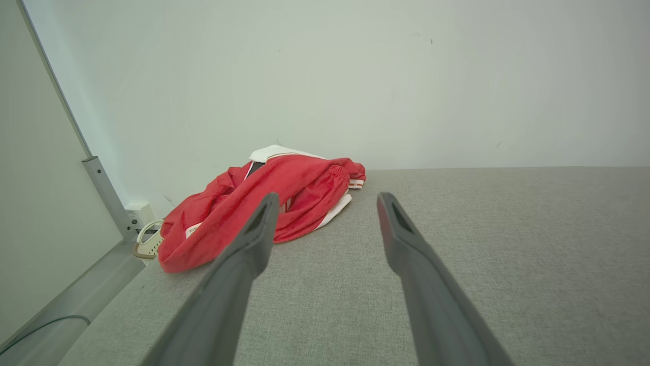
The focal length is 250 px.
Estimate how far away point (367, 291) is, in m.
0.23
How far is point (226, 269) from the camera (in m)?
0.07
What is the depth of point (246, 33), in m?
0.60
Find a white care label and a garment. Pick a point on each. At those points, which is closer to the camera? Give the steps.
White care label: at (193, 227), depth ≈ 28.4 cm
Garment: at (310, 179), depth ≈ 32.7 cm
Depths: 28.4 < 32.7
Closer: white care label
